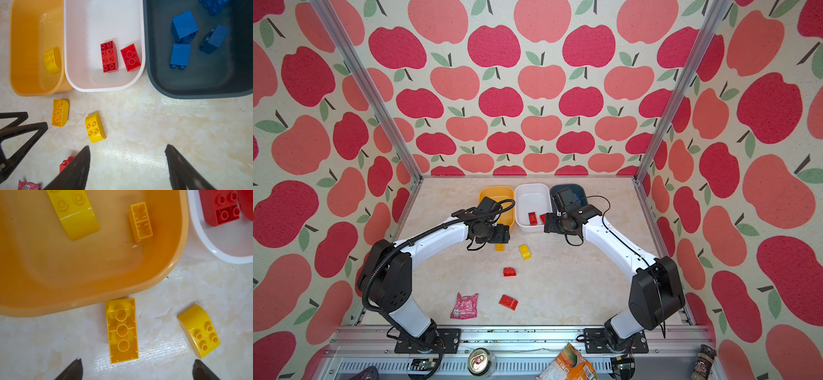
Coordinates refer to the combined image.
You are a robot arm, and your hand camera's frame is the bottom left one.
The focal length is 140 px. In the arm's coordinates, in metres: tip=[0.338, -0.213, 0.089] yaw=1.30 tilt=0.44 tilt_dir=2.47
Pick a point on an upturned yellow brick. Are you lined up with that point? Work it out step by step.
Upturned yellow brick: at (122, 331)
Going straight down, the gripper lands at: (126, 334)
Gap right in the image ≈ -0.004 m
Gap up in the image ≈ 0.003 m
Image right, in the arm's axes = (cos(yaw), sin(yaw)) = (cos(1.30), sin(1.30)) = (0.267, 0.964)
Image up, in the arm's axes = (-sin(yaw), cos(yaw)) = (-0.964, 0.267)
Move = gap right * image right + gap up * image up = -0.004 * (0.267, 0.964) + 0.003 * (-0.964, 0.267) = (-0.004, -0.003) m
Target = tip + move = (0.338, -0.213) + (-0.004, -0.003) = (0.334, -0.216) m
Distance to move = sqrt((-0.004)^2 + (-0.003)^2) = 0.005 m
Lined up (within 0.02 m)? 0.005 < 0.02, so yes
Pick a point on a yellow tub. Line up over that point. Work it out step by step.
Yellow tub: at (51, 287)
Going straight down, the gripper lands at: (126, 334)
Gap right in the image ≈ -0.078 m
Gap up in the image ≈ 0.050 m
Image right, in the arm's axes = (cos(yaw), sin(yaw)) = (cos(1.30), sin(1.30)) = (0.267, 0.964)
Image up, in the arm's axes = (-sin(yaw), cos(yaw)) = (-0.964, 0.267)
Move = gap right * image right + gap up * image up = -0.078 * (0.267, 0.964) + 0.050 * (-0.964, 0.267) = (-0.069, -0.062) m
Target = tip + move = (0.338, -0.213) + (-0.069, -0.062) = (0.269, -0.275) m
Distance to move = sqrt((-0.069)^2 + (-0.062)^2) = 0.093 m
Lined up already (within 0.02 m)? 0.093 >= 0.02, so no
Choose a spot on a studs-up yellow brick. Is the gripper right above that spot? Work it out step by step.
Studs-up yellow brick: at (199, 331)
Going straight down, the gripper lands at: (126, 334)
Gap right in the image ≈ 0.089 m
Gap up in the image ≈ -0.003 m
Image right, in the arm's axes = (cos(yaw), sin(yaw)) = (cos(1.30), sin(1.30)) = (0.267, 0.964)
Image up, in the arm's axes = (-sin(yaw), cos(yaw)) = (-0.964, 0.267)
Move = gap right * image right + gap up * image up = 0.089 * (0.267, 0.964) + (-0.003) * (-0.964, 0.267) = (0.027, 0.085) m
Target = tip + move = (0.338, -0.213) + (0.027, 0.085) = (0.365, -0.128) m
Distance to move = sqrt(0.027^2 + 0.085^2) = 0.089 m
Lined up (within 0.02 m)? 0.089 >= 0.02, so no
